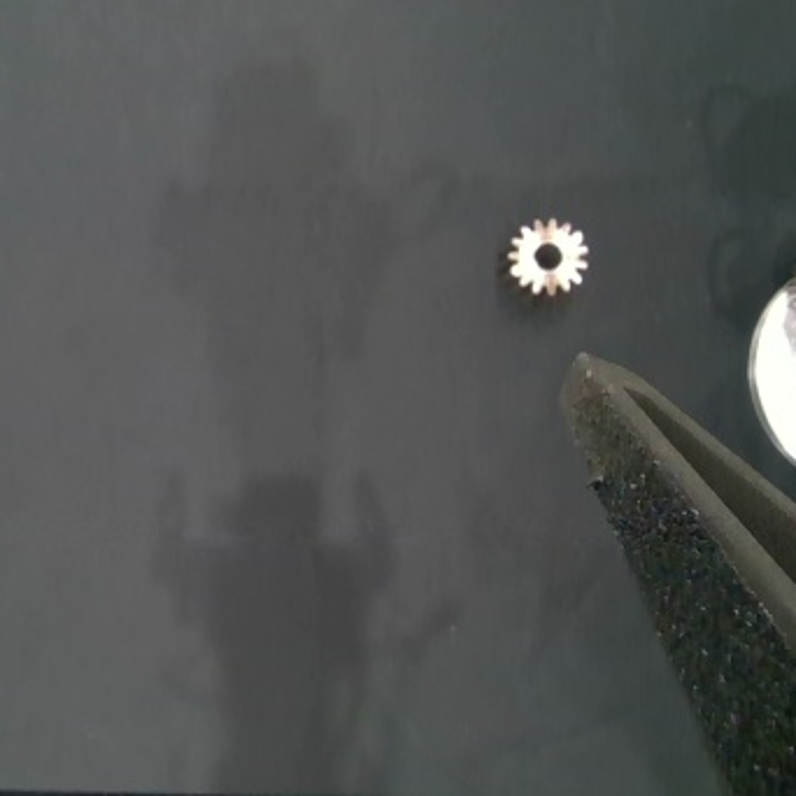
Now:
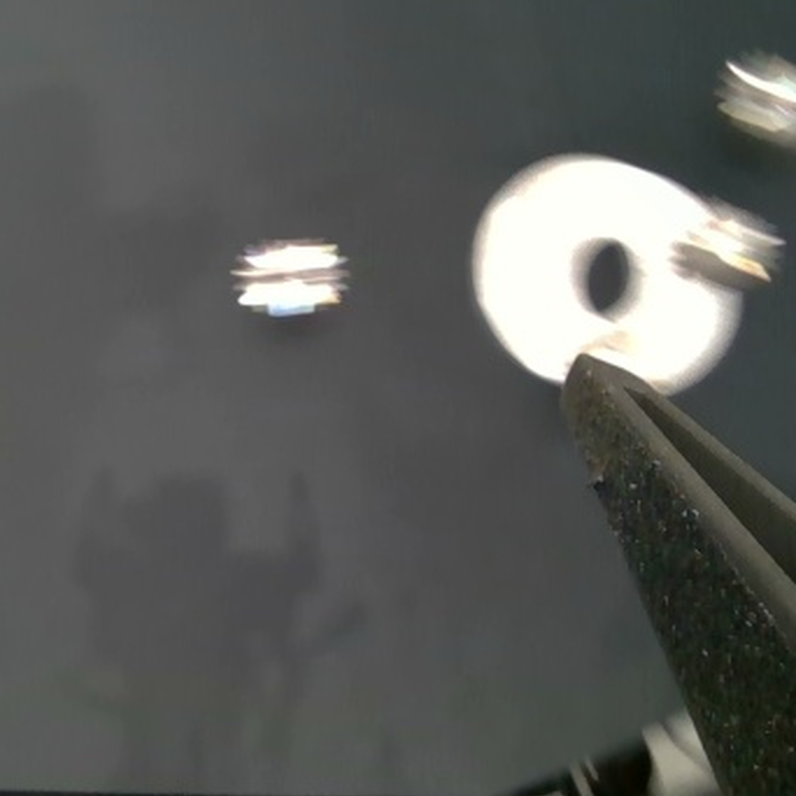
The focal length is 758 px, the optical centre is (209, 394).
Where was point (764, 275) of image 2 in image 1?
out of view
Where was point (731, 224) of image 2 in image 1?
out of view
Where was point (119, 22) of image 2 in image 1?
out of view
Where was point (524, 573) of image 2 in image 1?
hidden
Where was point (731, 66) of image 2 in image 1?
out of view
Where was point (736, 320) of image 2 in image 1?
out of view
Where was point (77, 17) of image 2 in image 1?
out of view
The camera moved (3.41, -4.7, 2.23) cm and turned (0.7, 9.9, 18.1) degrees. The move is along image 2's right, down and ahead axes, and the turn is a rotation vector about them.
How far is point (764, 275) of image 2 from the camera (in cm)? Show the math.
Match in image 1: out of view, so can't triangulate
Depth ≈ 44.9 cm
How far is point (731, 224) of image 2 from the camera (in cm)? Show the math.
Match in image 1: out of view, so can't triangulate
Depth ≈ 41.5 cm
